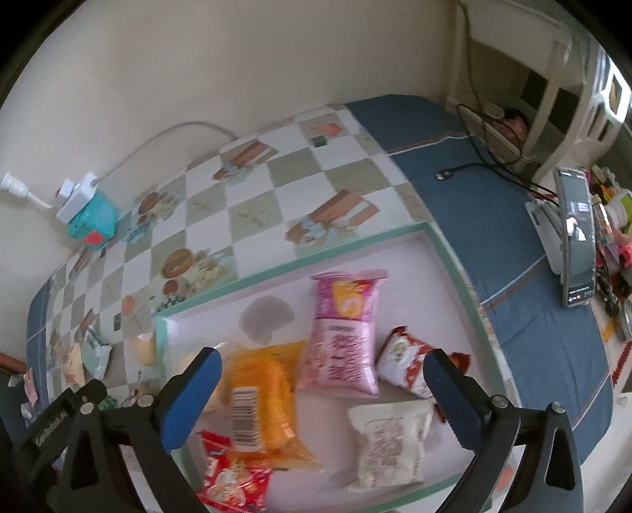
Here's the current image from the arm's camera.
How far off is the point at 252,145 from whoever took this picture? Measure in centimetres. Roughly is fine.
Close to 33cm.
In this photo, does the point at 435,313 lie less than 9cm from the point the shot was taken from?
no
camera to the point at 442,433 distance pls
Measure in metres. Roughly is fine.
Roughly 0.16m from the viewpoint.
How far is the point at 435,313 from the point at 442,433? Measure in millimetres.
113mm
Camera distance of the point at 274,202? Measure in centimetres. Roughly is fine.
Approximately 28cm.
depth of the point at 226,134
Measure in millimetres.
344mm, roughly.
